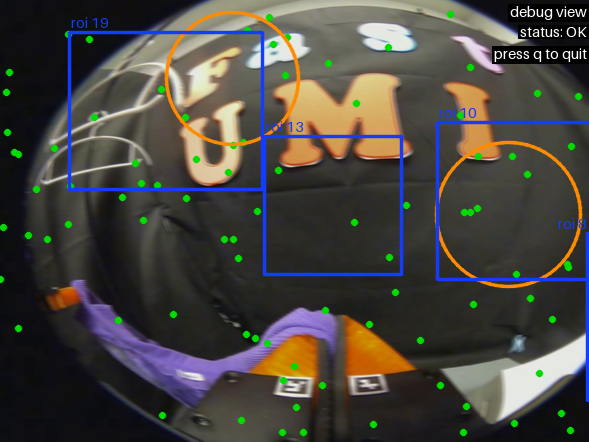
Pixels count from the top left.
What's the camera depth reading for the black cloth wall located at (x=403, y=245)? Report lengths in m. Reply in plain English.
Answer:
Approximately 0.542 meters.
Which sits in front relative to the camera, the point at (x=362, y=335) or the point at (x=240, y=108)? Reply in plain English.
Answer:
Closer: the point at (x=362, y=335)
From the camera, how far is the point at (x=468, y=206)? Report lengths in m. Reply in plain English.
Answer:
0.445 meters or so.
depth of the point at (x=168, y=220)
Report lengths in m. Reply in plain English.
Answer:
Roughly 0.823 meters.
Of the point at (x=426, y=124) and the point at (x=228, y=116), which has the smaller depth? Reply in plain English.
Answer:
The point at (x=426, y=124), it seems.
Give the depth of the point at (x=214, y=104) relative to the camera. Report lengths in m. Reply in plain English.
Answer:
The depth is 0.615 meters.
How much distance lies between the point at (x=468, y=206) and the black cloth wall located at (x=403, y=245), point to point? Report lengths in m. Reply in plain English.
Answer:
About 0.247 meters apart.
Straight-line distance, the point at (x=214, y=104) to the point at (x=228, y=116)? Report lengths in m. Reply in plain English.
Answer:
Roughly 0.110 meters.
